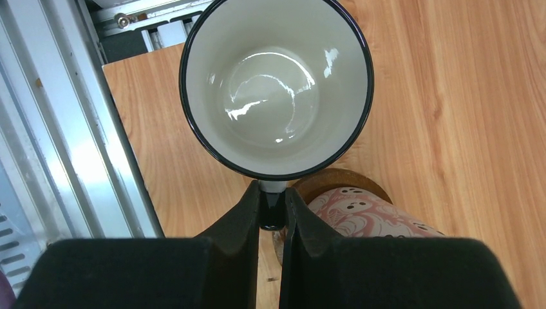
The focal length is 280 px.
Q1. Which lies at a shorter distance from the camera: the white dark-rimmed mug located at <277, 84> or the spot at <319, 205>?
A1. Looking at the white dark-rimmed mug located at <277, 84> and the spot at <319, 205>, what sits nearer the lens is the white dark-rimmed mug located at <277, 84>.

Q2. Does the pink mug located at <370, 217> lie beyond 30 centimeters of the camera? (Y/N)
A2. N

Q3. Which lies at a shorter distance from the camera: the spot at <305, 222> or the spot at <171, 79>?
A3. Depth-wise, of the spot at <305, 222> and the spot at <171, 79>, the nearer is the spot at <305, 222>.

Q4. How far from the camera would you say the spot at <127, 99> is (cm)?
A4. By my estimate, the spot at <127, 99> is 21.5 centimeters from the camera.

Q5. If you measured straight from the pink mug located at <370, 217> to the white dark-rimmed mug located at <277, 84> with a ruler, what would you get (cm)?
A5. As the crow flies, the pink mug located at <370, 217> to the white dark-rimmed mug located at <277, 84> is 8.9 centimeters.

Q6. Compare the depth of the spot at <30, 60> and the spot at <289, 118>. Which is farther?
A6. Of the spot at <30, 60> and the spot at <289, 118>, the camera is farther from the spot at <30, 60>.

